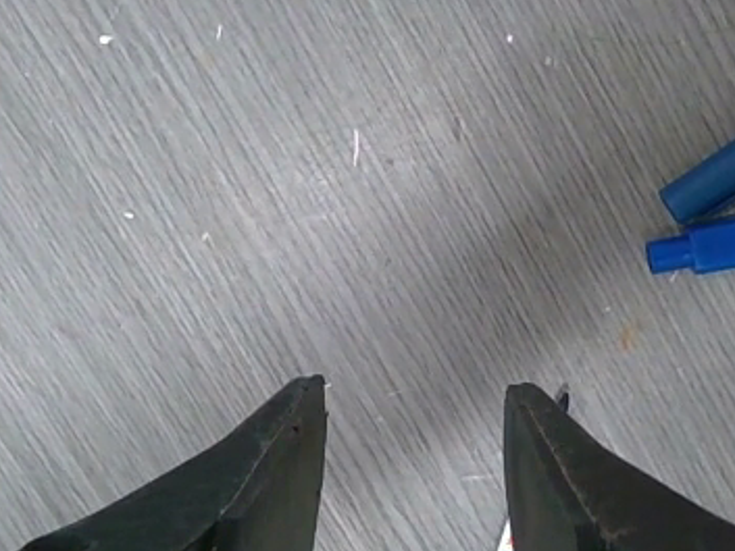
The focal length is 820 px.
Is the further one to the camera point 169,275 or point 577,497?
point 169,275

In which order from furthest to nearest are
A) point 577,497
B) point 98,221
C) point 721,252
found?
point 98,221, point 721,252, point 577,497

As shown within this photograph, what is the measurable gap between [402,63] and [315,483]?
128 millimetres

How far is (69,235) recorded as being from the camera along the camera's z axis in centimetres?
25.0

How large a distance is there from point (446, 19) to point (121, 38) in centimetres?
9.1

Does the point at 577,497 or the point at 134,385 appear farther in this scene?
the point at 134,385

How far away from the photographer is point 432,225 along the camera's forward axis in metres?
0.230

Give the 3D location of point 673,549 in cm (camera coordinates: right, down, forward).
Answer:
(2.7, 2.4, 7.0)

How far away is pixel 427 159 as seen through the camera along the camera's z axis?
227 mm

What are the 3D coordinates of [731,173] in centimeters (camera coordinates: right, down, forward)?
(9.3, -2.6, 20.4)

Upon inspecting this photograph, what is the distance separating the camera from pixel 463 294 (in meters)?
0.233

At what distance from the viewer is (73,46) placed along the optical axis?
23.8 centimetres

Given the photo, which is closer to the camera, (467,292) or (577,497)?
(577,497)

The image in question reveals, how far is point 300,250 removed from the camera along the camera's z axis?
0.782 feet

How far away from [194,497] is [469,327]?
15.2 centimetres

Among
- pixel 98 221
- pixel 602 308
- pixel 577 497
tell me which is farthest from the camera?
pixel 98 221

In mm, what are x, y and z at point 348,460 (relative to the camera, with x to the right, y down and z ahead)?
(-5, 56, 249)

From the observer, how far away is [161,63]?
0.769 feet

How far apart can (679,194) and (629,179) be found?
0.59 inches

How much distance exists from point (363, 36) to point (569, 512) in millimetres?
168

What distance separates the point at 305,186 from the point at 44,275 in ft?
0.281

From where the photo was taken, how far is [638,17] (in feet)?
0.690

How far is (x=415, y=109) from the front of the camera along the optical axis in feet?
0.738
